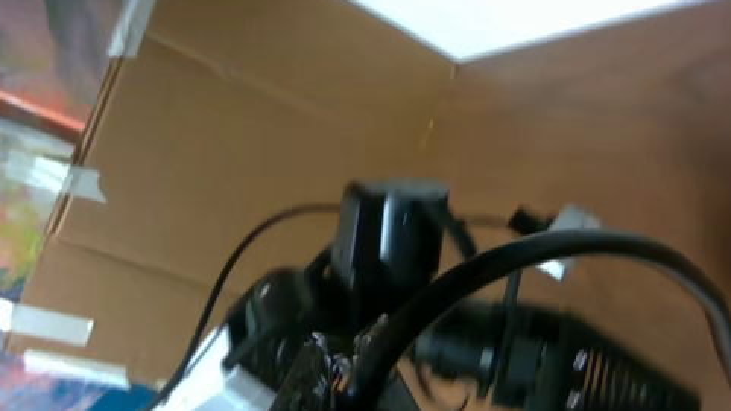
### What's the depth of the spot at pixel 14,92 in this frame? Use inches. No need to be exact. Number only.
30

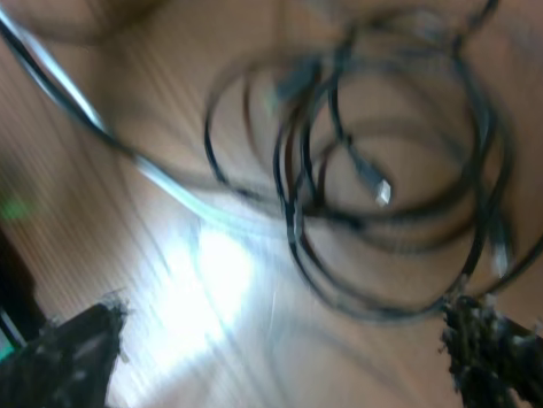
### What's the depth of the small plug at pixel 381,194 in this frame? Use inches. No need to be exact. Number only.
10

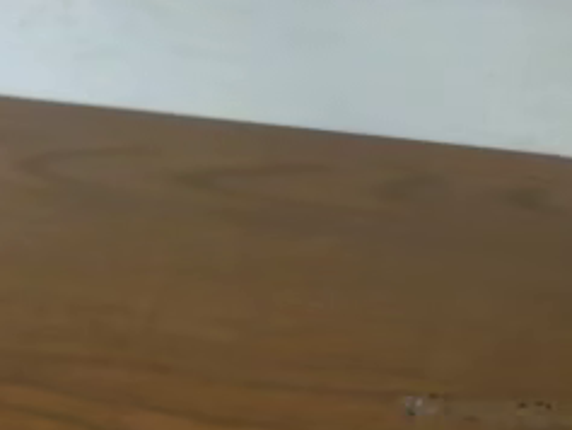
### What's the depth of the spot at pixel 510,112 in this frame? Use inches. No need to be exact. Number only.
23

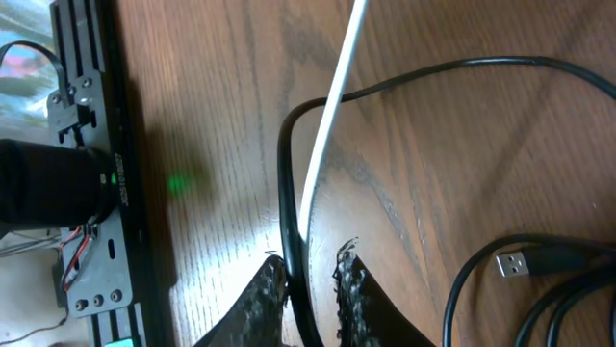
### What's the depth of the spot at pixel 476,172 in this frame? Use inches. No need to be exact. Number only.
7

